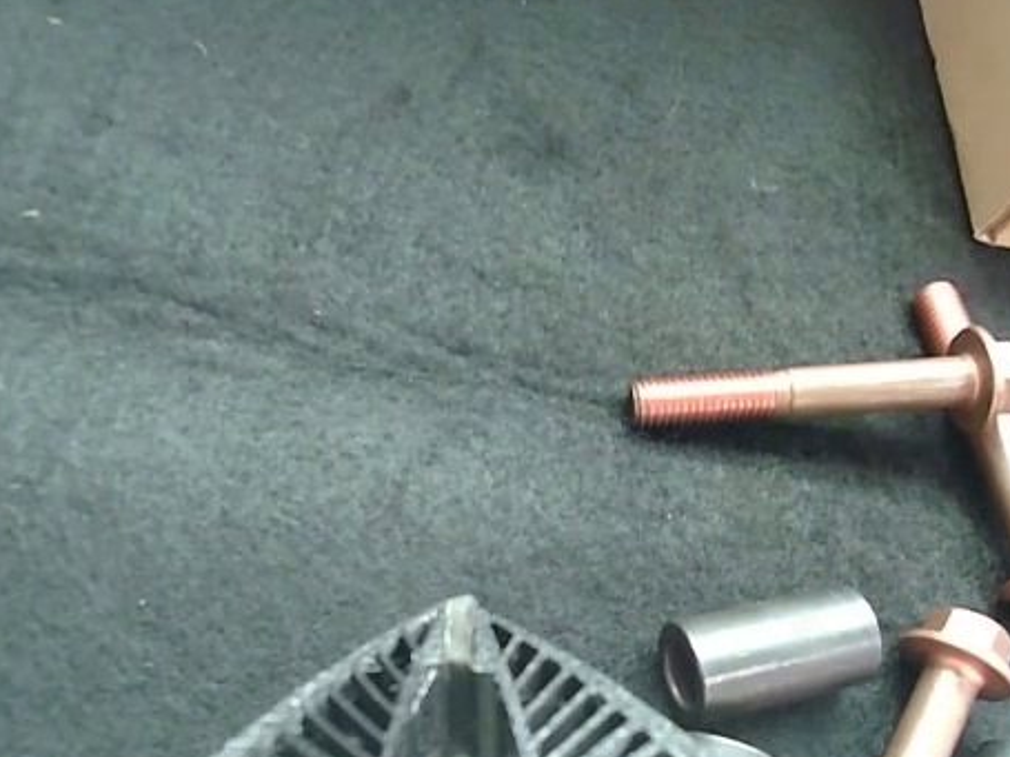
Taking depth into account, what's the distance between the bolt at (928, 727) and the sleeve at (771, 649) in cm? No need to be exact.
3
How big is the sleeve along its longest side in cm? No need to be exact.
4
